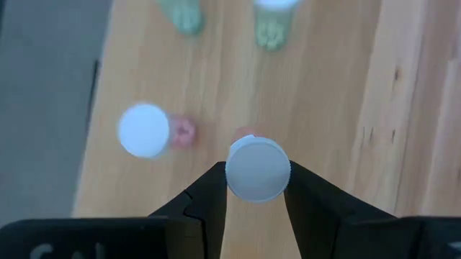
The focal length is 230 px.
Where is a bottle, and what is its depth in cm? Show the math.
Position in the image: (271, 32)
Endpoints: (254, 25), (290, 25)
Span in pixels = 290 - 254 = 36 px
True span ≈ 2.5 cm
Depth = focal length · true span / span in pixels = 230 · 2.5 / 36 = 16.0 cm
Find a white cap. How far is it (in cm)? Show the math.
Position in the image: (258, 167)
Endpoints: (227, 160), (289, 179)
Span in pixels = √((289 - 227)² + (179 - 160)²) = 65 px
True span ≈ 2.6 cm
Depth = focal length · true span / span in pixels = 230 · 2.6 / 65 = 9.2 cm
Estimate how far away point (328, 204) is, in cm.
6.5
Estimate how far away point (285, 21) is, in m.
0.16
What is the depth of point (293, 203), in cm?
9.0
